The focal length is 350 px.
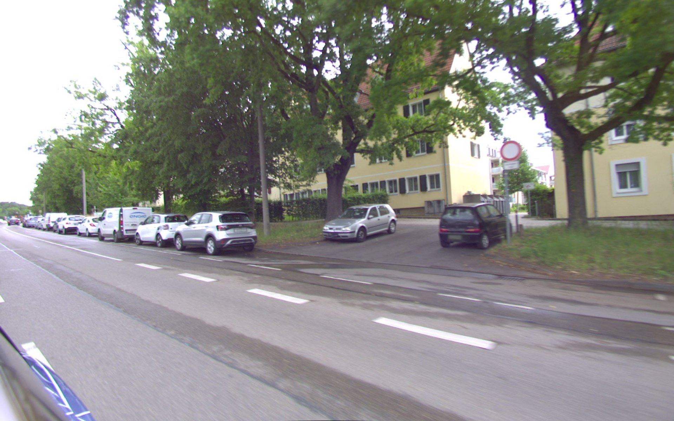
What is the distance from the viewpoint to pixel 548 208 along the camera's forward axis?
24.1 m

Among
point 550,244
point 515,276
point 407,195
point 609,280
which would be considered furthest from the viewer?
point 407,195

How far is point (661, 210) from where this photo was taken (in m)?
17.8

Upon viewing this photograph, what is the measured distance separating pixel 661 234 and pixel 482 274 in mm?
6612

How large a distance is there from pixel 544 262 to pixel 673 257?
2.27 meters

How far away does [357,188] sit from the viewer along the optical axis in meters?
32.0

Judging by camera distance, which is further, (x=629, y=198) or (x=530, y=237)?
(x=629, y=198)

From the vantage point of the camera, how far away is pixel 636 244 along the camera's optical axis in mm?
9072

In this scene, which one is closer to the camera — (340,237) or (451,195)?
(340,237)

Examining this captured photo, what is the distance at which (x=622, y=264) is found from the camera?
738cm

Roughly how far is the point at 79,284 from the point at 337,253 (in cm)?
752

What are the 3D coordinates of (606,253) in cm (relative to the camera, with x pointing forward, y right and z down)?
(807, 634, 98)

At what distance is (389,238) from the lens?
15546 millimetres

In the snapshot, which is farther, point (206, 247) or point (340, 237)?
point (340, 237)

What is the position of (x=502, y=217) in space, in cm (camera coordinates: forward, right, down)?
(1212, 590, 27)

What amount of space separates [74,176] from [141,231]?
4377cm

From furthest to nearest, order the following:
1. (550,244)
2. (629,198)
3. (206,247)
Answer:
(629,198) > (206,247) > (550,244)

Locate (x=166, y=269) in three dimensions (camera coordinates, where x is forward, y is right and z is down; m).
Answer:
(10.26, -4.83, 1.71)

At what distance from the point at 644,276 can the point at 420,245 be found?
23.5ft

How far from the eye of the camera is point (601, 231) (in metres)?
9.95

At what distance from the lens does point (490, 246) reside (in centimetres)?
1109

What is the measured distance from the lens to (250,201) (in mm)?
20694

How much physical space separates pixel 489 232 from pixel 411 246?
3.15 meters
